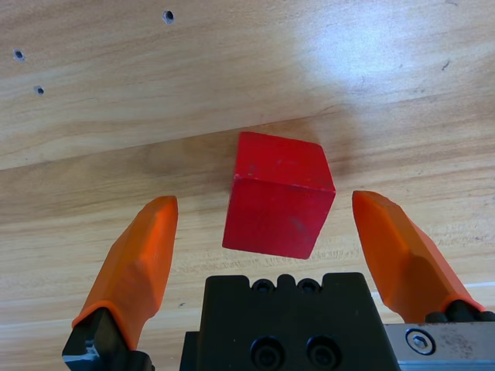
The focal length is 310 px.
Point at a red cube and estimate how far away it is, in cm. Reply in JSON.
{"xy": [280, 195], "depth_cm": 11.9}
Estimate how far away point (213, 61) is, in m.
0.130
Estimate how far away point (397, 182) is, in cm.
16.1
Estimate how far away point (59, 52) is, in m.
0.130
